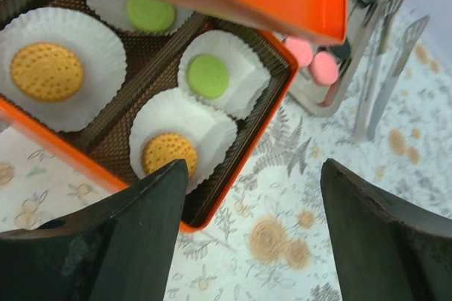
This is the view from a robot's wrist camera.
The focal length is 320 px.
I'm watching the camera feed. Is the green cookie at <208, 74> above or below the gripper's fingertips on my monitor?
Above
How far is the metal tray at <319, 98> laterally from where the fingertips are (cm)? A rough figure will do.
8 centimetres right
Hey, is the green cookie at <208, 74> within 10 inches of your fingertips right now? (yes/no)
Yes
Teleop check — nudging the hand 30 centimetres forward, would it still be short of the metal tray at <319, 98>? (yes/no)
No
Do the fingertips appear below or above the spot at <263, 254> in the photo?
Above
